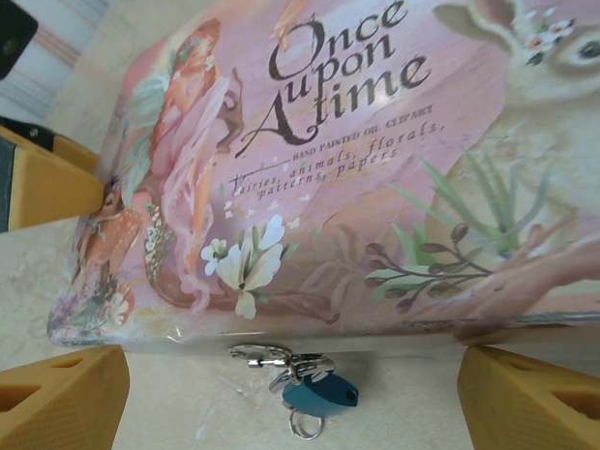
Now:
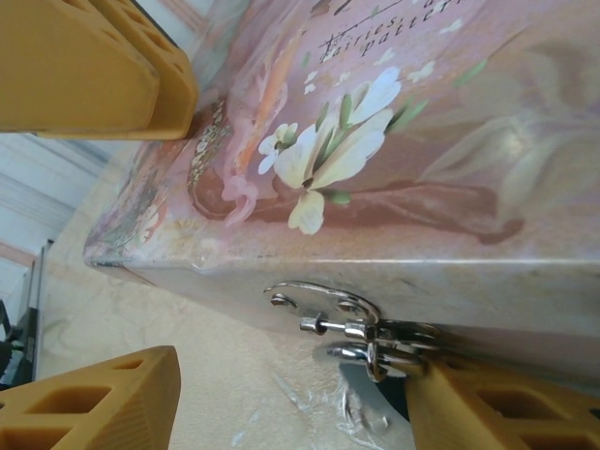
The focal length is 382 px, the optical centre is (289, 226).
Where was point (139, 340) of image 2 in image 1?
hidden
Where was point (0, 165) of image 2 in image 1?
out of view
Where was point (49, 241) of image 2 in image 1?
out of view
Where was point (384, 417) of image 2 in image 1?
hidden
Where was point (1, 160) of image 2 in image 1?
out of view
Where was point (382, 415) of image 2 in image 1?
hidden
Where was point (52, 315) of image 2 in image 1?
out of view
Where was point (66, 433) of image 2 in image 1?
on the gripper
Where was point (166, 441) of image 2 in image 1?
on the gripper
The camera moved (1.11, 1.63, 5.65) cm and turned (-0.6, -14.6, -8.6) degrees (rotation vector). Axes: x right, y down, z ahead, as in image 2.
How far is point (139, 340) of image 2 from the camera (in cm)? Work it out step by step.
Match in image 1: hidden, so can't triangulate
Depth by eye ≈ 26.5 cm
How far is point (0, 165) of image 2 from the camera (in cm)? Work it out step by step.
Match in image 1: out of view, so can't triangulate
Depth by eye ≈ 61.2 cm
